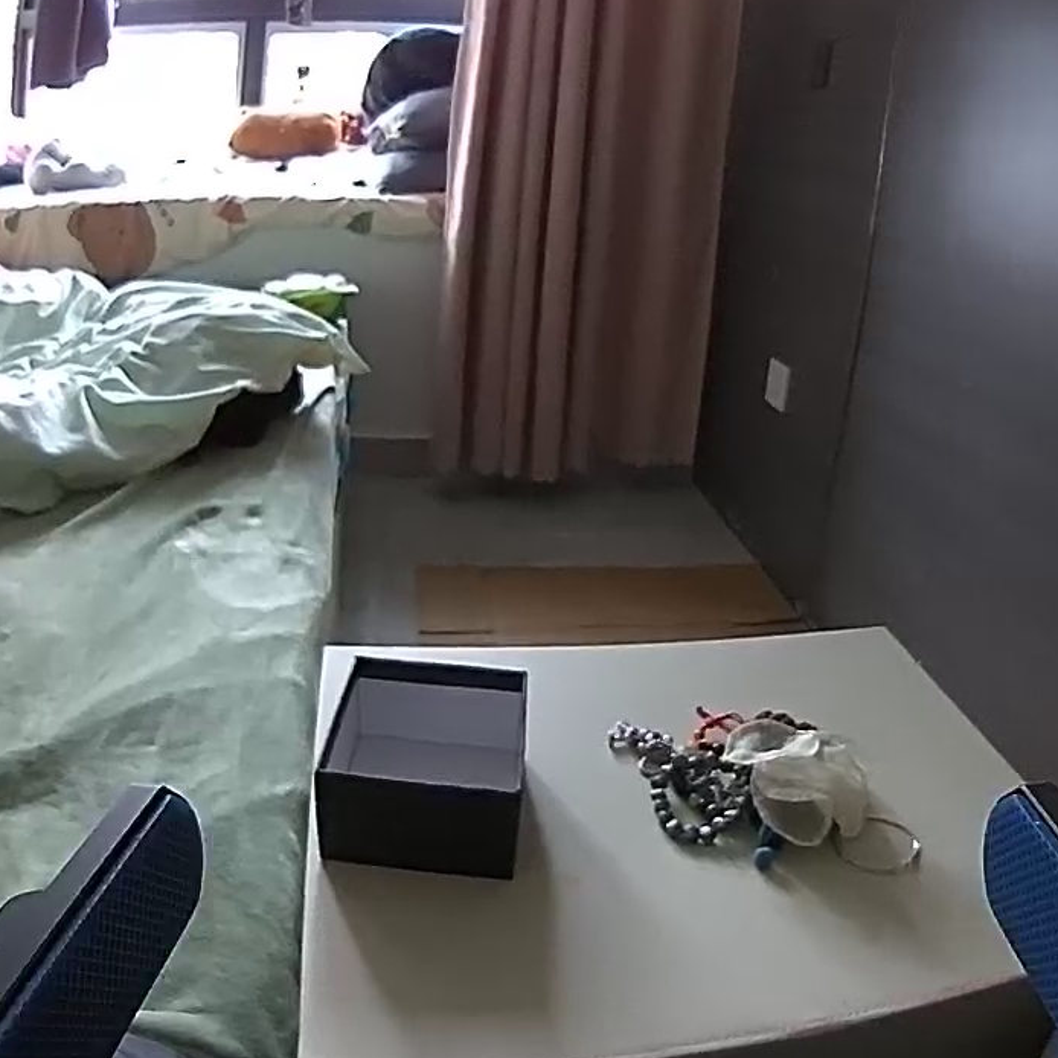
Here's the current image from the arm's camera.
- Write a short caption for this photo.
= Bedside table with jewellery and an empty box
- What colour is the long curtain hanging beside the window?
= The long curtain is a dusty pink.
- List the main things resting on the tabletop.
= Open box, beaded jewellery, sheer pouch, thin ring-shaped band
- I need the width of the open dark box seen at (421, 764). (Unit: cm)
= 10.8
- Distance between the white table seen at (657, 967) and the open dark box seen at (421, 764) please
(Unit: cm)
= 15.8
